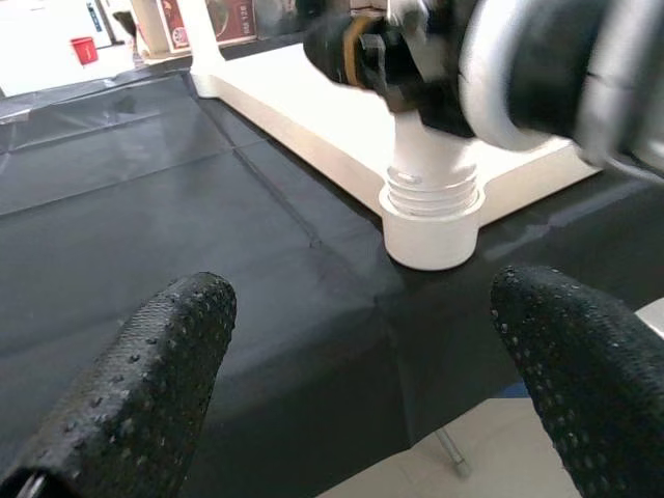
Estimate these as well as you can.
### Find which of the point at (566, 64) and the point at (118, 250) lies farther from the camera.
The point at (118, 250)

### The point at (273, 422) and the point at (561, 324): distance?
13.3 centimeters

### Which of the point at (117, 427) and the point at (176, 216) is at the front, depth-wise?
The point at (117, 427)

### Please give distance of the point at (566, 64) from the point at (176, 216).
24.8 centimeters

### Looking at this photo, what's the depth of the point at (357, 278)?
21.0 centimeters

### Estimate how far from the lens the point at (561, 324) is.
7.5 centimeters

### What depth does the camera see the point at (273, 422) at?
17.3 centimeters

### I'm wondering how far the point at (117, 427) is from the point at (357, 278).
16.2 centimeters

